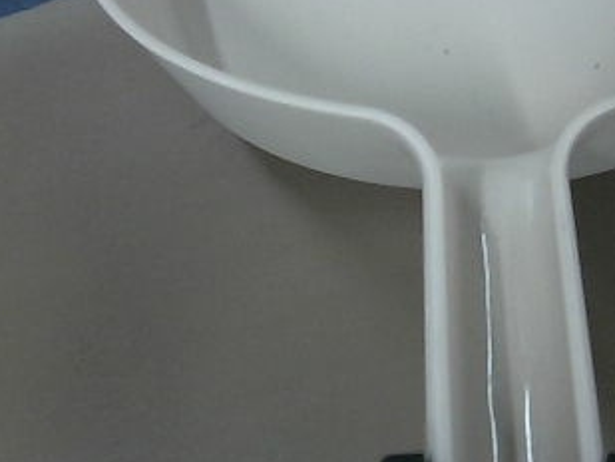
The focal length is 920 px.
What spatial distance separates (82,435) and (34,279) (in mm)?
50

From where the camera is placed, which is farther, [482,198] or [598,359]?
[598,359]

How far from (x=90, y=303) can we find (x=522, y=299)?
0.514 ft

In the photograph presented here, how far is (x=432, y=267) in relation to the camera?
0.176 meters

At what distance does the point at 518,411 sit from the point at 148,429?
0.142m

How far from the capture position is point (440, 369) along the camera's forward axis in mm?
163

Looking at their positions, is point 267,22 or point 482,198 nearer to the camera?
point 482,198

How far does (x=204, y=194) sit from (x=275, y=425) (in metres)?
0.074

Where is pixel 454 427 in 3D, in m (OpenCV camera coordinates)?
(0.025, 0.034, 0.158)

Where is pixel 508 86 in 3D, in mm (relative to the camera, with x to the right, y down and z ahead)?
(59, -43, 266)

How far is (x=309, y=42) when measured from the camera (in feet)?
0.903

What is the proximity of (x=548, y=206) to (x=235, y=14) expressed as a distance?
0.134 m

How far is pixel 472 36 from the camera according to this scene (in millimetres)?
269

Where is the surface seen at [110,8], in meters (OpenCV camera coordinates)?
(-0.047, -0.054, 0.230)

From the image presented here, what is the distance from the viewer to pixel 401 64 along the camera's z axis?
0.271 metres

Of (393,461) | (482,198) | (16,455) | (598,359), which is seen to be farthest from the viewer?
(16,455)

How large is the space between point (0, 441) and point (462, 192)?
170 millimetres

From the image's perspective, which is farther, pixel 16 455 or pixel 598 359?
pixel 16 455

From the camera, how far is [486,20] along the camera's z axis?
268 mm

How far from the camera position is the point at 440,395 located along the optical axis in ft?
0.523

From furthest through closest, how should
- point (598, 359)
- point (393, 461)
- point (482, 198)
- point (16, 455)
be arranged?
1. point (16, 455)
2. point (598, 359)
3. point (482, 198)
4. point (393, 461)

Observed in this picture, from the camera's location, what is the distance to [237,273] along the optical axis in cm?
28.7

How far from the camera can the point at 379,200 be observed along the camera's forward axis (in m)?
0.283
